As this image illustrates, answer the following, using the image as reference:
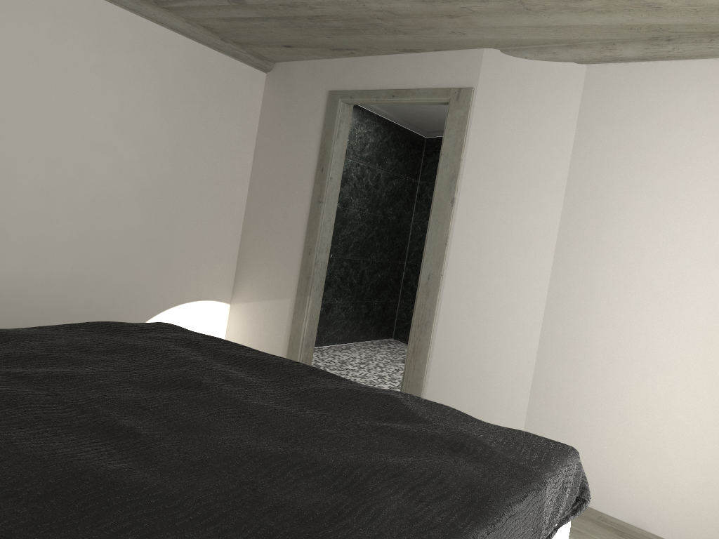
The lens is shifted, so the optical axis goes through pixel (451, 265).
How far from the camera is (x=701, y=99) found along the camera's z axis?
3.47 meters

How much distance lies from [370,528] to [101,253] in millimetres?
4101

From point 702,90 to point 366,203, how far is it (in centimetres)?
464

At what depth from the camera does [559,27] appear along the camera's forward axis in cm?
362

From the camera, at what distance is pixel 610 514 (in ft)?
11.8

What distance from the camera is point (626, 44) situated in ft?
11.9

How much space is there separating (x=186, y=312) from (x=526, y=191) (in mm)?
3198

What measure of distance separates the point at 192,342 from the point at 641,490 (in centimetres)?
255

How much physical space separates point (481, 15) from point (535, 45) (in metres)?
0.51

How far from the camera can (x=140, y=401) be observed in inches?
72.7

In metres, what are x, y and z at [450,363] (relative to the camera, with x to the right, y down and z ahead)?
(-0.01, 0.68, 4.23)

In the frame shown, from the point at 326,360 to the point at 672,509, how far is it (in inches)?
156

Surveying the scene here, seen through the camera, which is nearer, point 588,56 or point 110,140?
point 588,56

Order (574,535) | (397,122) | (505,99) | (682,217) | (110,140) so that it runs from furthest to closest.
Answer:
(397,122), (110,140), (505,99), (682,217), (574,535)

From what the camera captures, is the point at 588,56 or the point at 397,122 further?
the point at 397,122

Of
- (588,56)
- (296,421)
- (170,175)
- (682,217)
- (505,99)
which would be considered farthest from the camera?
(170,175)

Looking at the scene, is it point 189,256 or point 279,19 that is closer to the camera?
point 279,19

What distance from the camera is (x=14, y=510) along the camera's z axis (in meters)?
1.17

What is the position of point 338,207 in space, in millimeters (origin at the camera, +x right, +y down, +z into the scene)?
(-1282, -651, 6935)

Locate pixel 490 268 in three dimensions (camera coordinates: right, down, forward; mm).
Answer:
(262, 24, 4137)

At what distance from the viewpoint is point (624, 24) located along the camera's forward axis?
3.43 meters

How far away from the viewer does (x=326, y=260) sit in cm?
519

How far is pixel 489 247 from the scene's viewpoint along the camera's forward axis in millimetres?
4147
